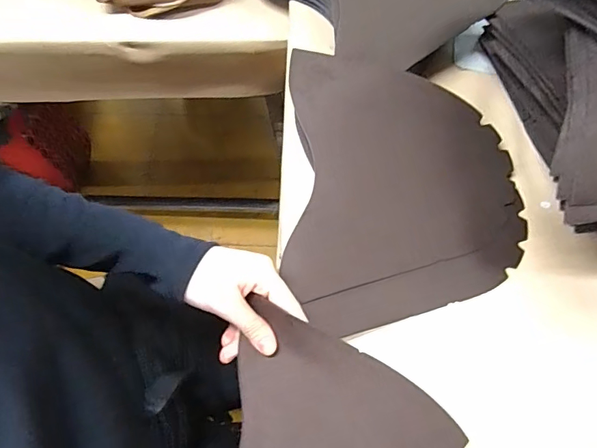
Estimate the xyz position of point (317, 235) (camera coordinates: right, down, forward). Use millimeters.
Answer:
(17, 10, 400)

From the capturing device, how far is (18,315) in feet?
0.79

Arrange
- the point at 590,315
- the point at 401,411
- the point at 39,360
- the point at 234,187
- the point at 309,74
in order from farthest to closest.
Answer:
the point at 234,187
the point at 309,74
the point at 590,315
the point at 401,411
the point at 39,360

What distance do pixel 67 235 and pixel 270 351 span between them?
18.6 centimetres

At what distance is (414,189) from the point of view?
0.41m

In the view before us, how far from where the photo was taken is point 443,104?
41.7 cm

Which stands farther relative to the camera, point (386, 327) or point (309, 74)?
point (309, 74)

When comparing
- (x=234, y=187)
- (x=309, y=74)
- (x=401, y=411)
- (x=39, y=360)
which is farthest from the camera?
(x=234, y=187)

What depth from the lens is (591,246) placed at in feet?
1.29

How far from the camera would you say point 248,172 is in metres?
1.20

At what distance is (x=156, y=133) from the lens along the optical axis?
124.2 cm

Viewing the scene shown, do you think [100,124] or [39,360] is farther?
[100,124]

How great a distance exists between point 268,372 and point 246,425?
0.138ft

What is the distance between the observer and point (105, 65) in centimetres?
55.6

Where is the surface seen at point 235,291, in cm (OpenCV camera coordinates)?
(-5.0, 5.3, 34.4)

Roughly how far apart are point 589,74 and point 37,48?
57.5 centimetres

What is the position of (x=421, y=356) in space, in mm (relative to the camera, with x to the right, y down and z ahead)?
(103, 111, 366)

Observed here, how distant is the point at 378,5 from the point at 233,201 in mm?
714

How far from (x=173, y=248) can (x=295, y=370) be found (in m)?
0.14

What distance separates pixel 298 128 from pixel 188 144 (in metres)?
0.86

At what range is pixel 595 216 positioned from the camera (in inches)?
12.20

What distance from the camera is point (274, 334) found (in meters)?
0.35
